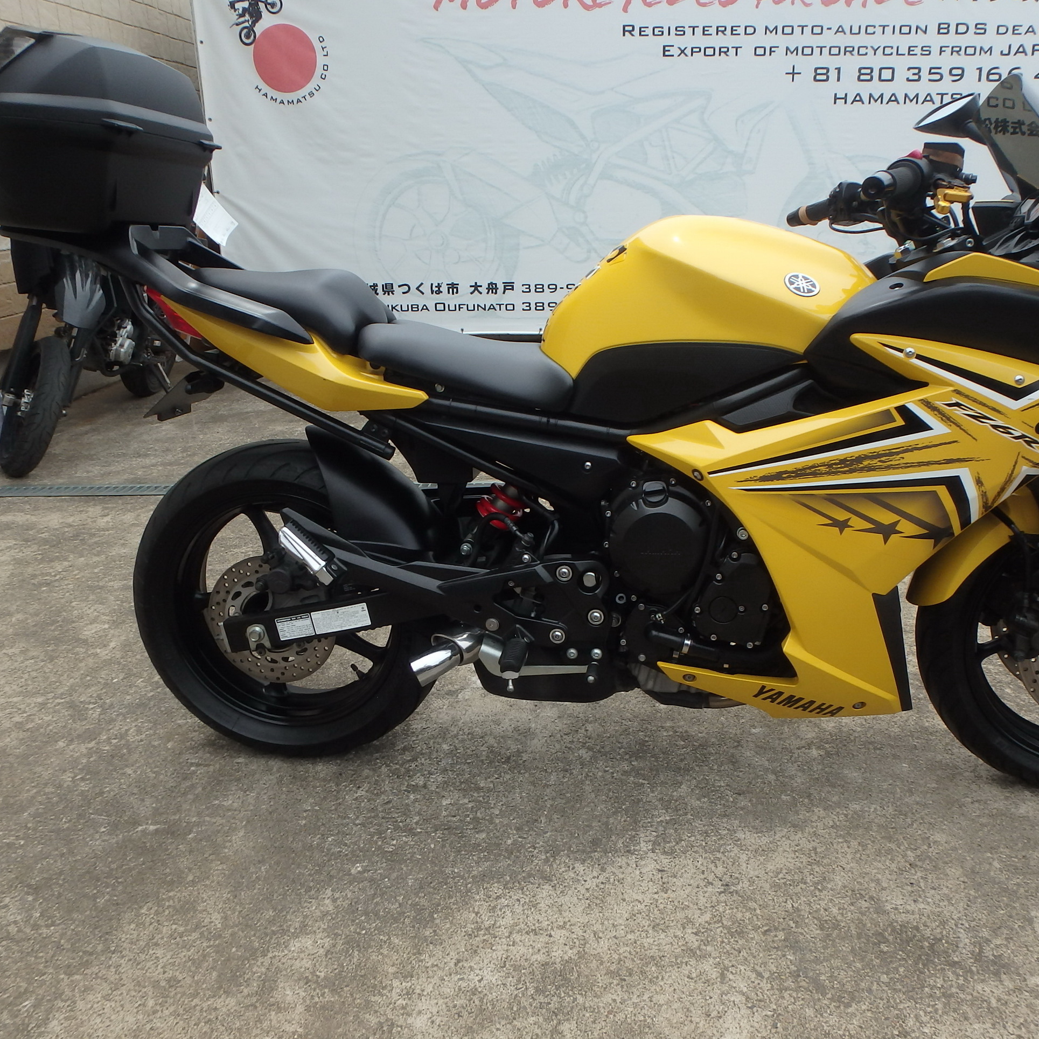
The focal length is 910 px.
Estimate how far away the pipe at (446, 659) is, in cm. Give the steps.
Opposite edges: (412, 671), (483, 631)
Actual size ≈ 14.0 cm
Size in the image = √((483 - 412)² + (671 - 631)²) = 81 px
Depth = focal length · actual size / size in the image = 910 · 14.0 / 81 = 157.3 cm
